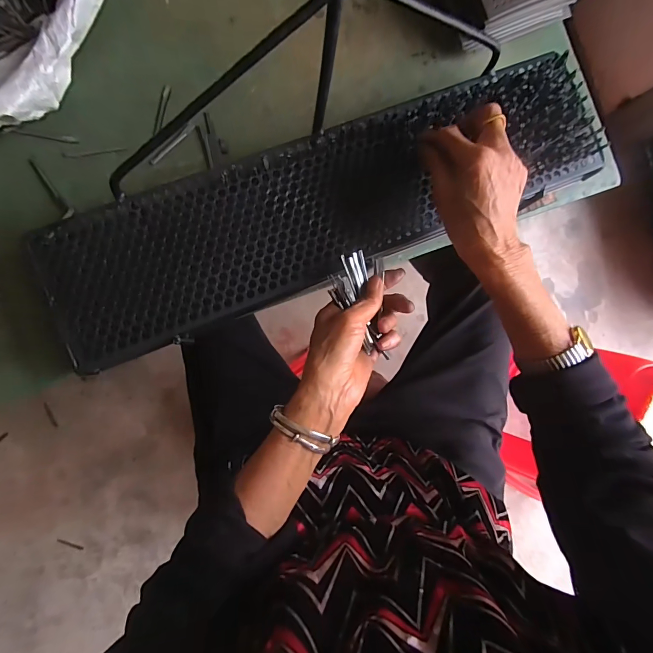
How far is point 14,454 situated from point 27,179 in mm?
848

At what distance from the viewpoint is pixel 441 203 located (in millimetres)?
330

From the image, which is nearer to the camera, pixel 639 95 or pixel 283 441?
pixel 283 441

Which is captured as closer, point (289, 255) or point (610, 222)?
point (289, 255)

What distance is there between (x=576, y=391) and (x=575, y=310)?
1.026 m

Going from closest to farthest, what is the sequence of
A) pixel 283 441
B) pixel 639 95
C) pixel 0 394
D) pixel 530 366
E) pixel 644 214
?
pixel 283 441 < pixel 530 366 < pixel 0 394 < pixel 639 95 < pixel 644 214

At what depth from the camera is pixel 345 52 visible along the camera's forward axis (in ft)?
1.480

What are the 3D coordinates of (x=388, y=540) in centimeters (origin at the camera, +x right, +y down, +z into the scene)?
(5.2, 18.0, 30.7)

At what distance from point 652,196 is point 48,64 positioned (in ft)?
5.057

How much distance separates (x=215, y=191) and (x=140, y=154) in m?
0.074

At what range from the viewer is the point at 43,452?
0.925 metres

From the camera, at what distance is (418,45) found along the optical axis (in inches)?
18.31

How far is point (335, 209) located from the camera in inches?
14.72

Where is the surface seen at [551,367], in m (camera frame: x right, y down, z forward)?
(0.203, 0.037, 0.328)

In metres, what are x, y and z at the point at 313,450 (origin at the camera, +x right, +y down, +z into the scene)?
(-0.011, 0.101, 0.296)

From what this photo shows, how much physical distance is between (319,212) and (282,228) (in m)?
0.042

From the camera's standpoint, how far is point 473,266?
331 millimetres

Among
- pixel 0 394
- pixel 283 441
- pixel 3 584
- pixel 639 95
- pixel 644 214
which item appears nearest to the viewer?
pixel 283 441

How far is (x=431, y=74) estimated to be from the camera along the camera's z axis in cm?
46.5

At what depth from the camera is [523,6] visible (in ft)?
1.366

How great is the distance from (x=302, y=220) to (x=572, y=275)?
1153 mm

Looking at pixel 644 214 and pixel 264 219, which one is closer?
pixel 264 219

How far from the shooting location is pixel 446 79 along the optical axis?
467 mm
